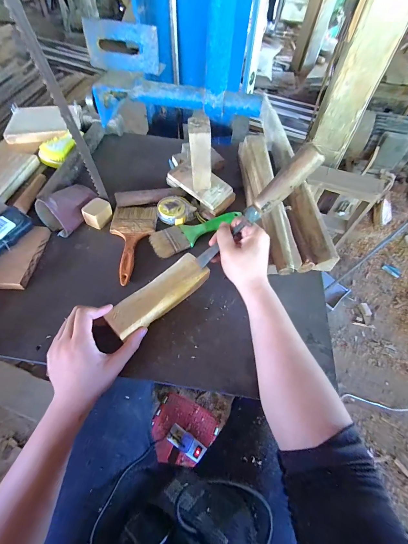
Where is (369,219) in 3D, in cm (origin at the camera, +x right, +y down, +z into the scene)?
(105.9, -33.8, 156.6)

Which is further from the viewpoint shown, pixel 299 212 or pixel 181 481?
pixel 299 212

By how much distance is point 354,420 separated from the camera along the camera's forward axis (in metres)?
1.047

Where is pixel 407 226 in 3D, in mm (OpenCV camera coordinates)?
(1283, -288, 1545)

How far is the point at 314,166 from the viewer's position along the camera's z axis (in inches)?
12.17

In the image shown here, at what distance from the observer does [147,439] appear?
0.463 meters

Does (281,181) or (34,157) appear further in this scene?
(34,157)

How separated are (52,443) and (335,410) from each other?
340mm

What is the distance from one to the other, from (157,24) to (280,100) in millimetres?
1998

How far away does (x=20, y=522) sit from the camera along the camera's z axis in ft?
0.910

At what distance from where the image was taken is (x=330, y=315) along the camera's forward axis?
4.211 ft

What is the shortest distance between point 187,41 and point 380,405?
154.4 cm

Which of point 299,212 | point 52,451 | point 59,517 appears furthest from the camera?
point 299,212

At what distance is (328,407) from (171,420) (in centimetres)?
65.7

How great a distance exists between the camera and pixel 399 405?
42.50 inches

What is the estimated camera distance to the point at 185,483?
0.421 m

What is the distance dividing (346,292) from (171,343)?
1283 millimetres

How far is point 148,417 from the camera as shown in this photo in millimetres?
481

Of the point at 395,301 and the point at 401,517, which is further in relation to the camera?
the point at 395,301

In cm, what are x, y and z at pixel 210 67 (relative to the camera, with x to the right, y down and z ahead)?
(2.0, -60.0, 71.9)

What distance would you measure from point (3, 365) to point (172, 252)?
1.072 m

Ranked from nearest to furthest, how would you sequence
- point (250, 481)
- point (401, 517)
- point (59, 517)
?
point (59, 517) < point (250, 481) < point (401, 517)

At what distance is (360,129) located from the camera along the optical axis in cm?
119.5
